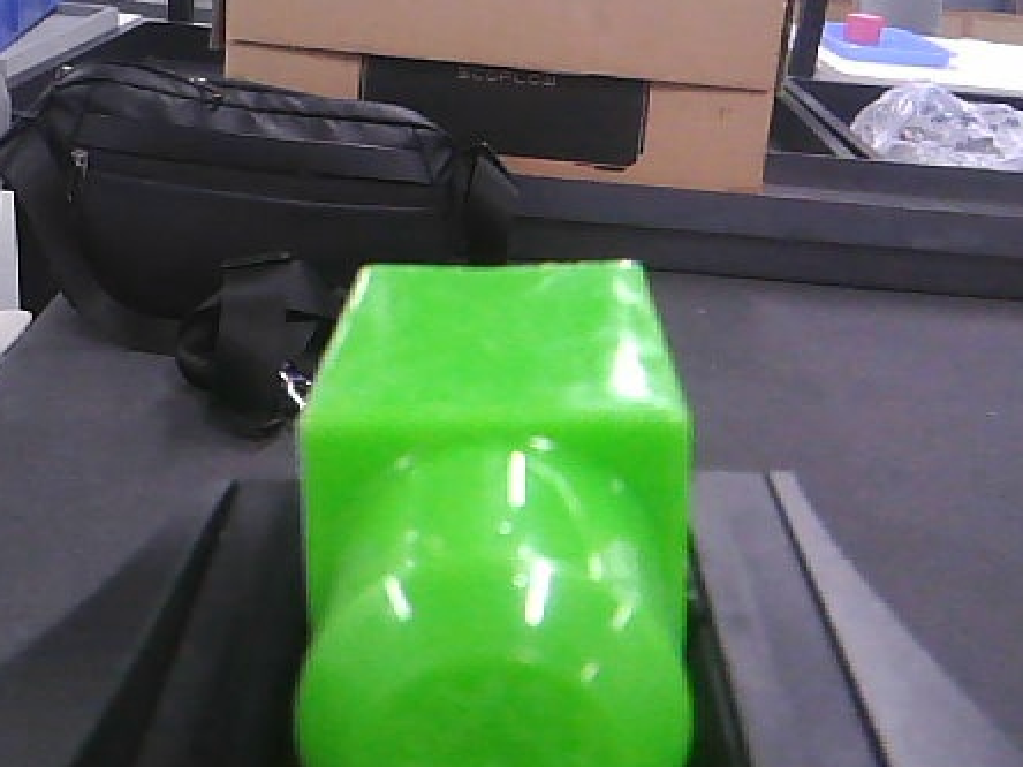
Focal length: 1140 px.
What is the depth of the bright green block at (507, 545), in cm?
8.7
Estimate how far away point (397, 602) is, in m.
0.079
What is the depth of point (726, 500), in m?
0.098
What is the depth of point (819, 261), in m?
0.956
